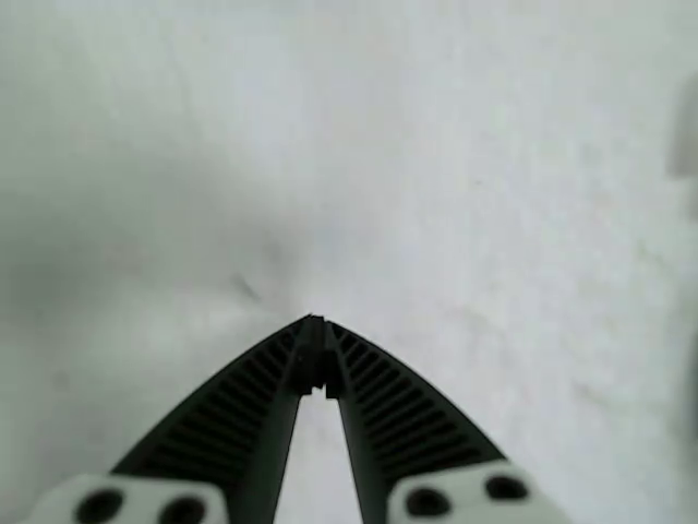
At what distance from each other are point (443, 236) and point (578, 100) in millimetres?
44

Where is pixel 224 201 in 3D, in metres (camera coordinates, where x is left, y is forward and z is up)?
(0.032, 0.125, 0.015)

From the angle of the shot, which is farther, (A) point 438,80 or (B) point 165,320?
(B) point 165,320

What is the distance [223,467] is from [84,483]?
0.020 meters

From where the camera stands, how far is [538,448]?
158mm

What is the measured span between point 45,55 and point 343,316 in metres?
0.096

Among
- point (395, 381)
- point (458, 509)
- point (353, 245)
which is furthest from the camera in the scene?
point (353, 245)

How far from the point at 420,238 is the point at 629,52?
0.206 feet

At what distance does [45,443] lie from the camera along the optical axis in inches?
6.22

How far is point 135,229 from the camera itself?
12.9cm

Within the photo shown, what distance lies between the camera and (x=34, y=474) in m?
0.163

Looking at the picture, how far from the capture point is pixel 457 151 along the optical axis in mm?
120

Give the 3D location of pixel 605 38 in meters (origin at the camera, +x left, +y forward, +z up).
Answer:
(-0.057, 0.110, 0.049)

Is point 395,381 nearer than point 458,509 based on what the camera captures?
No

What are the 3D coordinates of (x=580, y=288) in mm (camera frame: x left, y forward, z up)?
(-63, 134, -7)

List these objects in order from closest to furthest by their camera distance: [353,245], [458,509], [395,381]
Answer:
1. [458,509]
2. [395,381]
3. [353,245]

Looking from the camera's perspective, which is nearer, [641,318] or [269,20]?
[269,20]

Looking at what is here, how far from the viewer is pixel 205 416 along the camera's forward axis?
0.093 metres

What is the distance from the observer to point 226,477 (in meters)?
0.080

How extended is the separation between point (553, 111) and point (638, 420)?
10.1 cm

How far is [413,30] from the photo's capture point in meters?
0.109

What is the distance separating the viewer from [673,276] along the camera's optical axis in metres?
0.133

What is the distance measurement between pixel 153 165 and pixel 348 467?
0.360 ft
